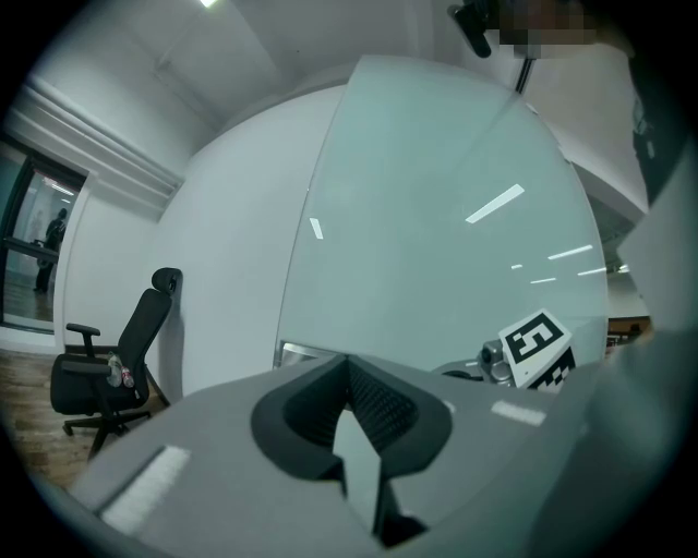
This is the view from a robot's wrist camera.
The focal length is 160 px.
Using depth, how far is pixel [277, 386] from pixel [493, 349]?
My estimate is 8.1 inches.
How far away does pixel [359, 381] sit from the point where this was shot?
About 3.5 inches.
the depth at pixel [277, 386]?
Looks like 2.5 inches.
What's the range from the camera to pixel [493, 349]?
Maybe 5.4 inches.
